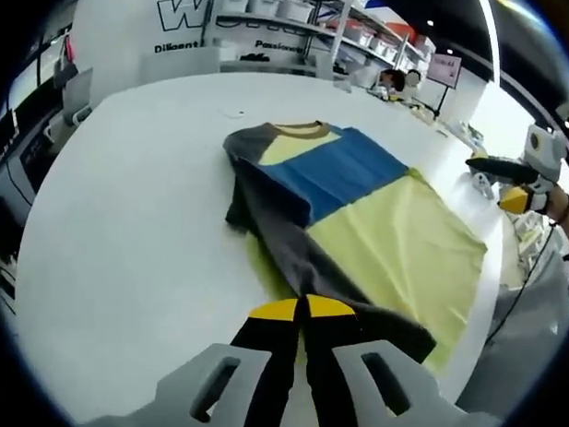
what depth is the spot at 147,192 at
(in centimetres) 16.4
depth from camera for the spot at 246,268
(in centimetres) 14.4
I'd like to know which is nearer the camera: the spot at 127,250 or the spot at 404,231. spot at 127,250
the depth at the spot at 397,256 in centimetres? 17.7
Determine whether the spot at 301,350 or the spot at 429,169 is closer to the camera. spot at 301,350
